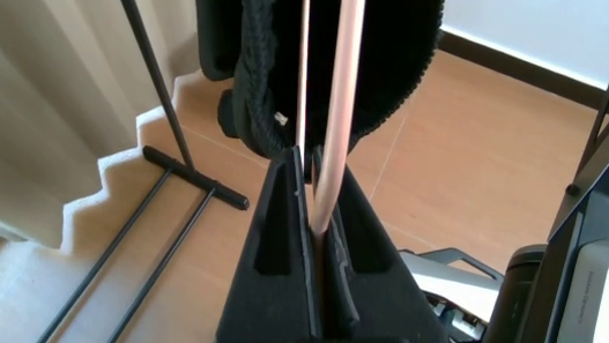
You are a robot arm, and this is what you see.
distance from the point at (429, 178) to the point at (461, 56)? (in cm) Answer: 61.7 centimeters
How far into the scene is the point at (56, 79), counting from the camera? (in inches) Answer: 32.1 inches
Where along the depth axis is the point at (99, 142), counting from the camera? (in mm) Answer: 1051 millimeters
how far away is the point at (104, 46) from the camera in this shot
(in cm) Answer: 88.8 centimeters
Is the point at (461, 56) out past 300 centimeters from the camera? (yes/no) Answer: no
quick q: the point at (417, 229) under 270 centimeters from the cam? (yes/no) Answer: yes
